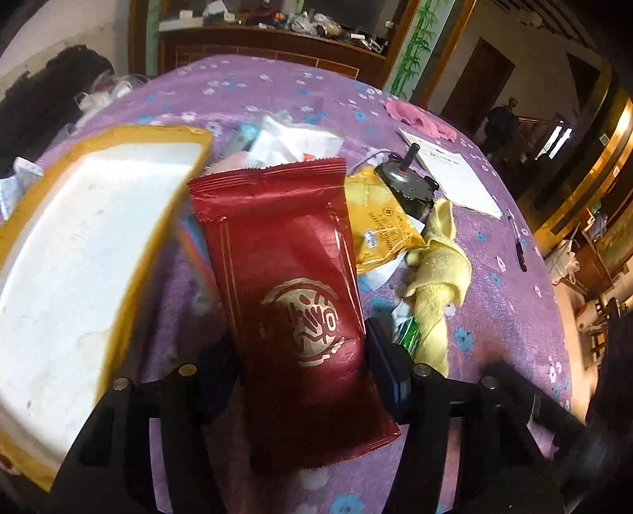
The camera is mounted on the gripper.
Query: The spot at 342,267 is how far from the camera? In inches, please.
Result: 4.3 in.
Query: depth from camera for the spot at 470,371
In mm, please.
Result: 164 mm.
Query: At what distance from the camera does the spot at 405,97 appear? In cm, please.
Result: 106.1 cm.
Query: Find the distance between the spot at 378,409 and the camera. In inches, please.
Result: 3.7 in.
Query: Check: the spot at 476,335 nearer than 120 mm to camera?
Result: No.
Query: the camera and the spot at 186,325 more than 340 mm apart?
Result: No.
